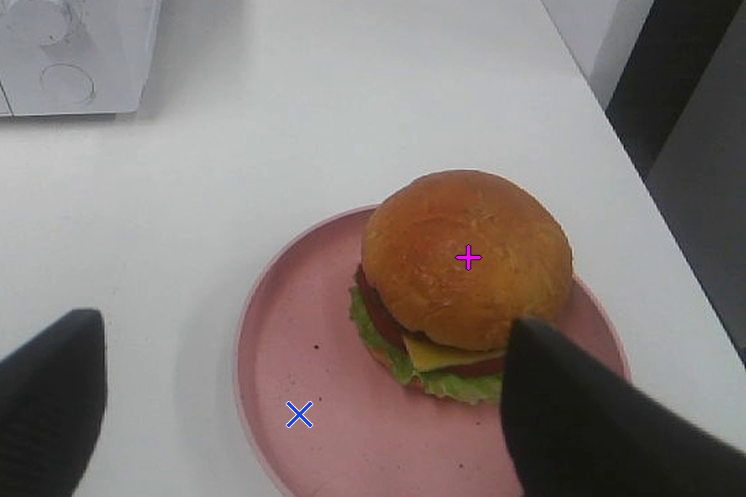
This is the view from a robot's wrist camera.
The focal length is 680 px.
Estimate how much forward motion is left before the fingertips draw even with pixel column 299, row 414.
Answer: about 18.9 cm
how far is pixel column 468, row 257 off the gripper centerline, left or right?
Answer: 7.7 cm to the right
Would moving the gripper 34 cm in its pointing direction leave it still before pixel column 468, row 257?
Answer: no
